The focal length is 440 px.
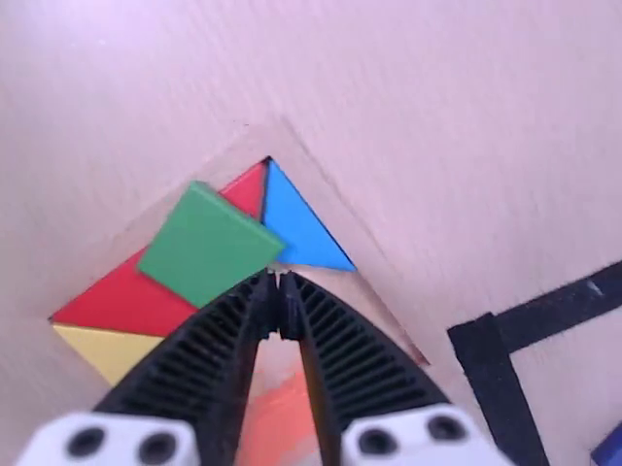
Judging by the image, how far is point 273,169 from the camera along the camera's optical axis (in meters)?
0.15

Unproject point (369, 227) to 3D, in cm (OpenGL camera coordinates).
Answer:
(2.4, 0.0, -16.2)

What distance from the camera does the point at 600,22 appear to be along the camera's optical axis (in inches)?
5.91

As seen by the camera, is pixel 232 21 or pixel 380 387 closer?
pixel 380 387

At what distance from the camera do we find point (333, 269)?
165 millimetres

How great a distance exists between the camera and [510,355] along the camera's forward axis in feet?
0.59

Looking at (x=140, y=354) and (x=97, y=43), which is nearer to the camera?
(x=97, y=43)

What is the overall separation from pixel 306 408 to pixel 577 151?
0.458 ft

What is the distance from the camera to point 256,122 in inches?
5.94

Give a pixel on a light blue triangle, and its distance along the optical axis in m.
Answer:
(295, 228), 0.157 m

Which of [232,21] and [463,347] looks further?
[463,347]

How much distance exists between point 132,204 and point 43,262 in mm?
39

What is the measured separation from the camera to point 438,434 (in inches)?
3.03

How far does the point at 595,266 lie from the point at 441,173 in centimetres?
7.3

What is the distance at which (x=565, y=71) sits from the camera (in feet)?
0.50

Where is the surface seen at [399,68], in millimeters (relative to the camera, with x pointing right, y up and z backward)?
(32, 54, -149)

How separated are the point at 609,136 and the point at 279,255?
0.416ft

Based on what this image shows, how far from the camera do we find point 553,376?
183mm
